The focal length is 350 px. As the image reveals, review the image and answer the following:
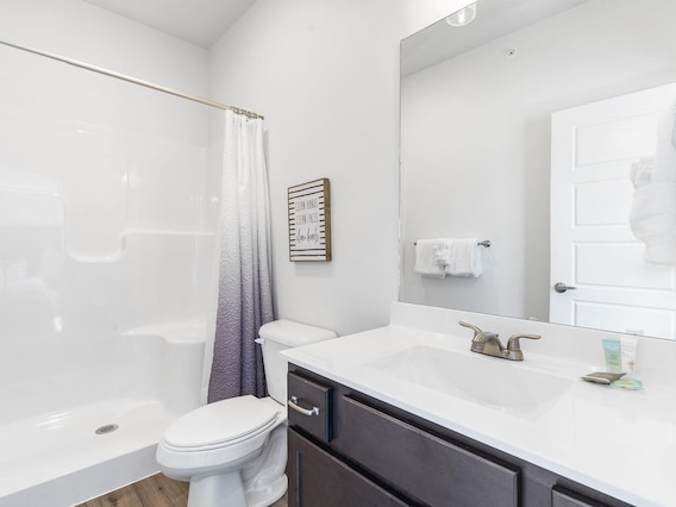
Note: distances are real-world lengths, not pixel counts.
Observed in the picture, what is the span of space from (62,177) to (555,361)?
2.61 meters

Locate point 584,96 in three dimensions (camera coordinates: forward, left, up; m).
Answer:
(0.95, -0.68, 0.43)

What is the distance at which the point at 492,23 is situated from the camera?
45.1 inches

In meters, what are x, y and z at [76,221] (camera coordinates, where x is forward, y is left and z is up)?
(2.12, 1.58, 0.19)

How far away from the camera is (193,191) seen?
103 inches

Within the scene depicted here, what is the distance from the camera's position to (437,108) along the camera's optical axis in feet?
4.26

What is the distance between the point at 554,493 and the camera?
0.50 meters

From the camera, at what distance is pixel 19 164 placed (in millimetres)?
1955

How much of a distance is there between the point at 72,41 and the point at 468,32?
2399 mm

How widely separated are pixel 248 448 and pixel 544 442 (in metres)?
1.15

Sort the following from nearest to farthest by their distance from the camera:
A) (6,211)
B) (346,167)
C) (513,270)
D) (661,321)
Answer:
1. (661,321)
2. (513,270)
3. (346,167)
4. (6,211)

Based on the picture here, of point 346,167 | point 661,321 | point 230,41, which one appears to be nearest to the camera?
point 661,321

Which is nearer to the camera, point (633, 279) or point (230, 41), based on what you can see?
point (633, 279)

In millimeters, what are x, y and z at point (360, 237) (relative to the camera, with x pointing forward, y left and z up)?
(1518, -97, 70)

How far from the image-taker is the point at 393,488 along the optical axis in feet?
2.42

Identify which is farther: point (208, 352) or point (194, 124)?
point (194, 124)

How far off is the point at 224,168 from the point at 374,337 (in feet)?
4.20

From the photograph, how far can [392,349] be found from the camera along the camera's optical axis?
42.8 inches

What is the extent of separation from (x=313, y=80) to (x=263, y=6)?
31.6 inches

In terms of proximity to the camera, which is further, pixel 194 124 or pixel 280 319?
pixel 194 124

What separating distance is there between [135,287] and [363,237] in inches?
66.2

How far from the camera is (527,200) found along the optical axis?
1073 millimetres

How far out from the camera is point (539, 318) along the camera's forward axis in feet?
3.33
